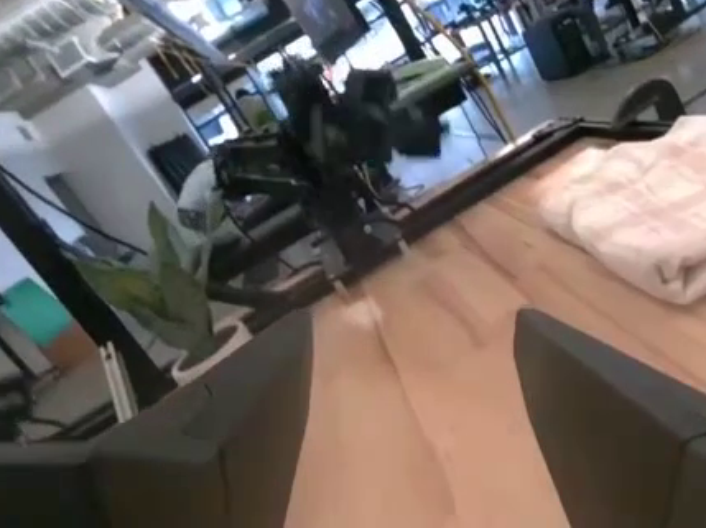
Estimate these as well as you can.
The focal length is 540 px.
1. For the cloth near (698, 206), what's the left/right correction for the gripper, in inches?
Something like 9.9 in to the right.
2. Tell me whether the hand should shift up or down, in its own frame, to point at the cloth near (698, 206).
Go down.
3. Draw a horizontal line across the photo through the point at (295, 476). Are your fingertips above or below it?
The fingertips appear above the point at (295, 476) in the photo.
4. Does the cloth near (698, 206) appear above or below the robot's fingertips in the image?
In the image, the cloth near (698, 206) is above the robot's fingertips.
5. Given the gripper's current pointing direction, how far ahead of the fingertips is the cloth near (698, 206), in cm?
Close to 30.9 cm.
